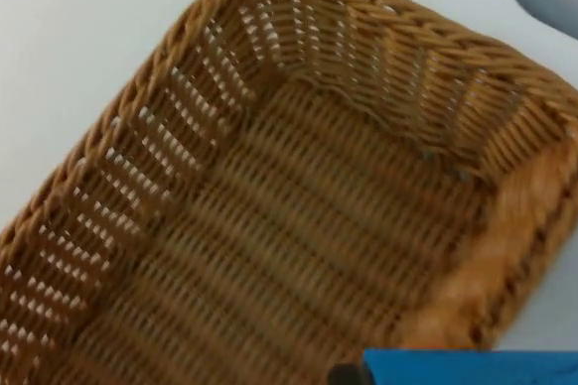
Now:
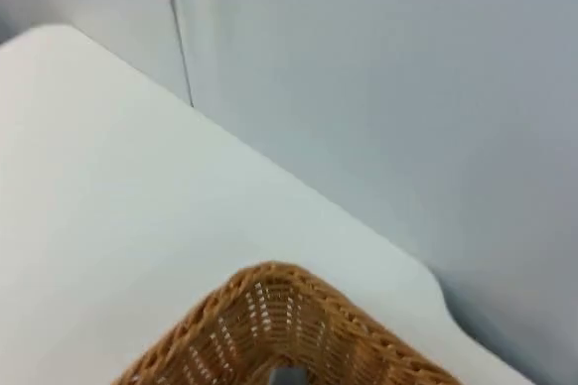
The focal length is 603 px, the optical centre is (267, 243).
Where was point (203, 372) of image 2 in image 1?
[203, 109]
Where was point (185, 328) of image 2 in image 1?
[164, 53]
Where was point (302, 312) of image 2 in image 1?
[315, 13]
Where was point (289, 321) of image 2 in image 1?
[300, 32]
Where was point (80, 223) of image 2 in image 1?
out of view
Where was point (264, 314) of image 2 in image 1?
[267, 26]
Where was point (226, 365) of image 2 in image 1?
[232, 101]
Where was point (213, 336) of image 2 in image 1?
[206, 62]
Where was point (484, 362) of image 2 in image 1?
[559, 45]
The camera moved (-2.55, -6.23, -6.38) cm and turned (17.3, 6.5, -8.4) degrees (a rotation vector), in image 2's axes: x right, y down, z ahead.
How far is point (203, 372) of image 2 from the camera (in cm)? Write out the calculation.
In image 1: (203, 109)
Lens distortion: small
Without the rotation = (203, 109) rotated by (-17.3, -6.5, 8.4) degrees = (142, 279)
Disparity in y = 279 - 372 = -93 px
Pixels from centre = 279 - 243 = 36 px
Depth = (focal length * move down - pixels from centre * move ahead) / disparity = (603 * (-6.23) - 36 * (-6.38)) / (-93) = (-3756.69 - (-229.68)) / (-93) = -3527.01 / (-93) = 37.9 cm
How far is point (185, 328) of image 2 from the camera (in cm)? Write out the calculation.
In image 1: (164, 53)
Lens distortion: small
Without the rotation = (164, 53) rotated by (-17.3, -6.5, 8.4) degrees = (114, 221)
Disparity in y = 221 - 328 = -107 px
Pixels from centre = 221 - 243 = -22 px
Depth = (focal length * move down - pixels from centre * move ahead) / disparity = (603 * (-6.23) - (-22) * (-6.38)) / (-107) = (-3756.69 - 140.36) / (-107) = -3897.05 / (-107) = 36.4 cm
